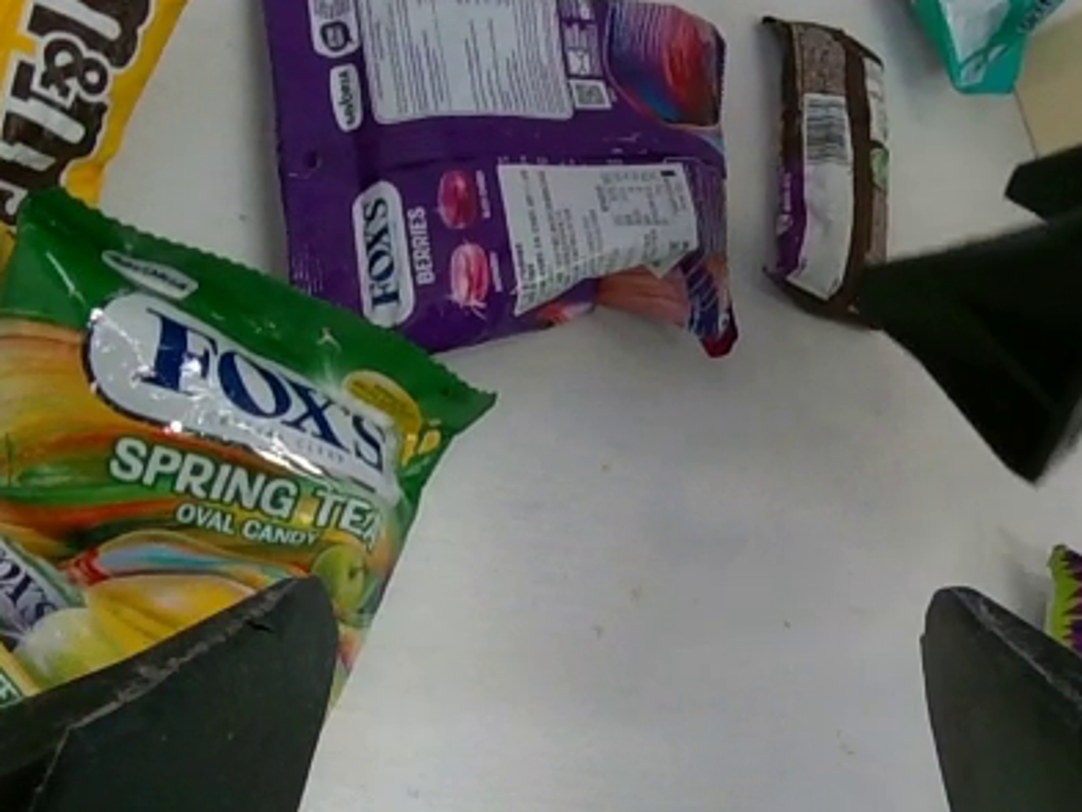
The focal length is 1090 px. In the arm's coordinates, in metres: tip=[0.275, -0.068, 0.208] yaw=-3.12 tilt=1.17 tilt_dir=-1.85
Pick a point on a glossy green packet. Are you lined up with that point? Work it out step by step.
Glossy green packet: at (172, 436)
Going straight down, the gripper lands at: (261, 650)
Offset right in the picture ≈ -0.036 m
Offset up in the picture ≈ 0.049 m
Picture right, in the arm's axes = (cos(yaw), sin(yaw)) = (cos(-3.12), sin(-3.12)) = (-1.000, -0.022)
Picture up, in the arm's axes = (-sin(yaw), cos(yaw)) = (0.022, -1.000)
Move = offset right * picture right + offset up * picture up = -0.036 * (-1.000, -0.022) + 0.049 * (0.022, -1.000) = (0.037, -0.048) m
Goal = tip + move = (0.275, -0.068) + (0.037, -0.048) = (0.312, -0.116) m
Distance to move = sqrt(0.037^2 + (-0.048)^2) = 0.061 m
Lined up (within 0.02 m)? 0.061 >= 0.02, so no
